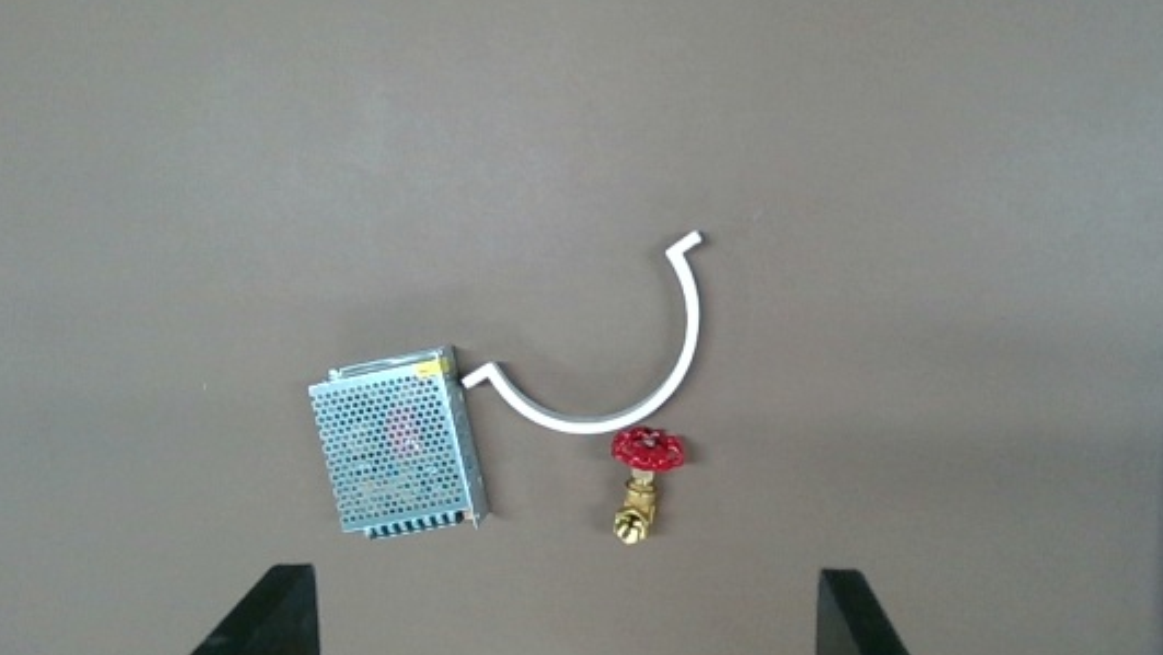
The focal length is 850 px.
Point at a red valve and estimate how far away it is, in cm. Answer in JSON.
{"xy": [640, 447], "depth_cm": 58.7}
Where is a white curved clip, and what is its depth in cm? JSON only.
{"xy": [577, 426], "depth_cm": 60.6}
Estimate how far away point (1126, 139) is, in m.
0.579
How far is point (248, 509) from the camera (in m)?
0.653
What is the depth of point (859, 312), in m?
0.602
